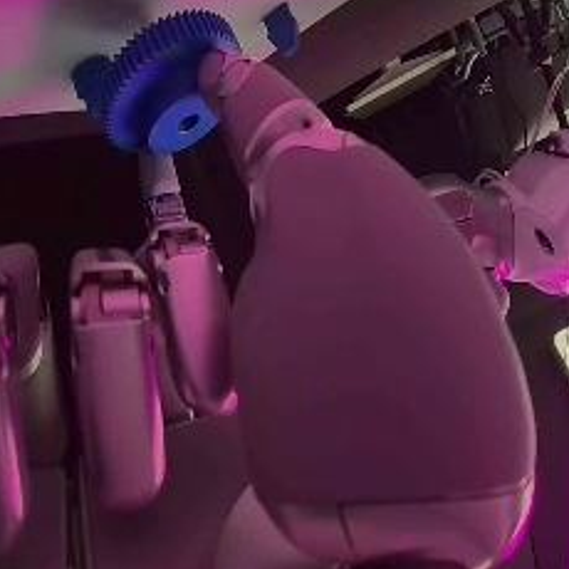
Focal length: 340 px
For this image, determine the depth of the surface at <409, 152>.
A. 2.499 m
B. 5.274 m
A. 2.499 m

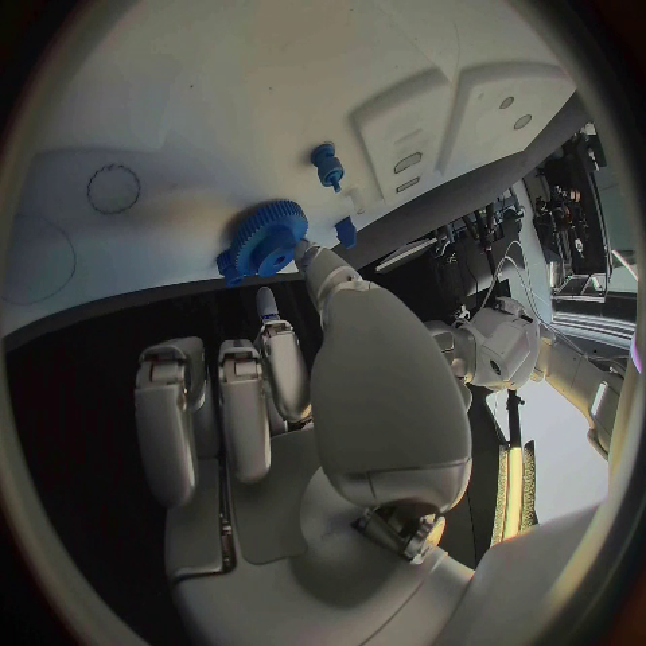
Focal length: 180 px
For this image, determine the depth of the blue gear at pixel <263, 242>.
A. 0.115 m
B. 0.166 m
A. 0.115 m

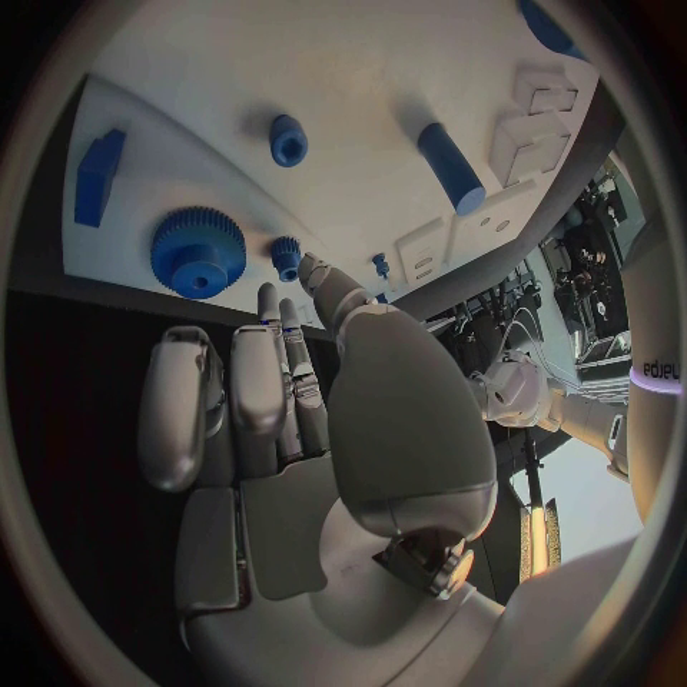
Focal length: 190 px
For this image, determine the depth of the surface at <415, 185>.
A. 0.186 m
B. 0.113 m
B. 0.113 m

